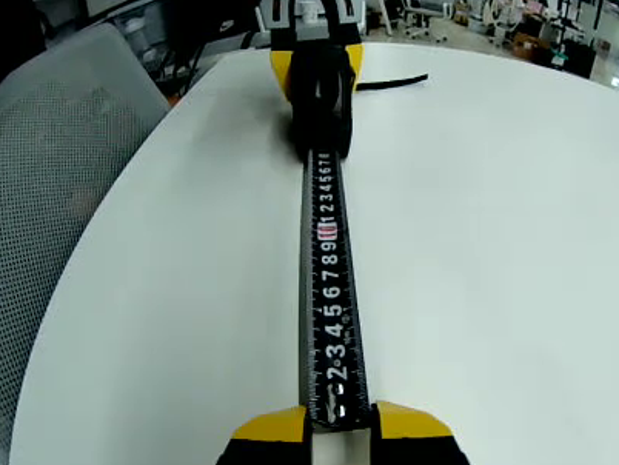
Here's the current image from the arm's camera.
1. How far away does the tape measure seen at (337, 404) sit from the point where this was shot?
11.1 centimeters.
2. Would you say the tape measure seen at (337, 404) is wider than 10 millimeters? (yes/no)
Yes.
